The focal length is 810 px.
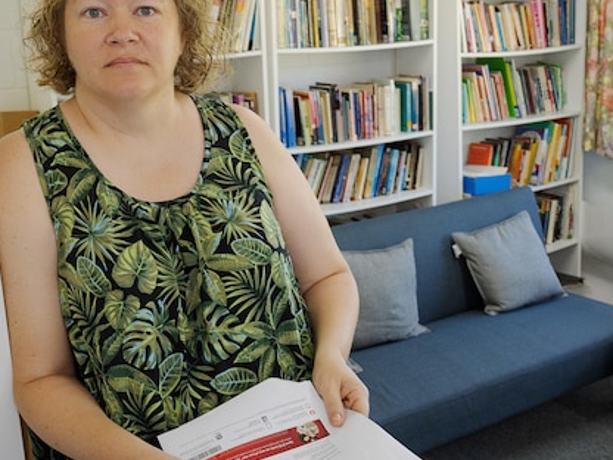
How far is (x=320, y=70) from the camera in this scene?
11.8ft

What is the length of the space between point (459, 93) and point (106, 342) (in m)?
2.84

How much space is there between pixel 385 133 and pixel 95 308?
8.51 ft

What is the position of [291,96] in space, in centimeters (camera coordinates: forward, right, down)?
(330, -6, -55)

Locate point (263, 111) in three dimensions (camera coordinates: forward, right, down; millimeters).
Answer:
(3137, -167, -462)

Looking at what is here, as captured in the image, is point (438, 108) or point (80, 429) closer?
point (80, 429)

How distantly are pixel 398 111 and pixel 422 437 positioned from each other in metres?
1.56

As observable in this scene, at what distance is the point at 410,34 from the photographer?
11.6ft

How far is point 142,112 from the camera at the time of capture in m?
1.18

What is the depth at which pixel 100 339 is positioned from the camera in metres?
1.08

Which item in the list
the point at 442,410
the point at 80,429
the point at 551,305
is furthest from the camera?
the point at 551,305

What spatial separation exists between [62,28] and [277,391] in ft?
2.04

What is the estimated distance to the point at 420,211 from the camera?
10.9ft

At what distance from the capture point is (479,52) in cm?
378

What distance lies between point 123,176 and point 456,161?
2.76m

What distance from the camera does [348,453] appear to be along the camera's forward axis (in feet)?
3.71

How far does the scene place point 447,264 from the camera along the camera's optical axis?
3296 mm

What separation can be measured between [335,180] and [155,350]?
2.45 meters

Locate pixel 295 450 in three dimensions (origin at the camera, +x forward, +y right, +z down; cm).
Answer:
(111, -1, 30)

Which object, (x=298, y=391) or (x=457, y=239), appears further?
(x=457, y=239)

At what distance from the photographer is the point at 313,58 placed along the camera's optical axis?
3552 mm

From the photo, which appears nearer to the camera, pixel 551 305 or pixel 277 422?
pixel 277 422

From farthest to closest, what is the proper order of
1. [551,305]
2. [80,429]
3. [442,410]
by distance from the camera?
[551,305], [442,410], [80,429]
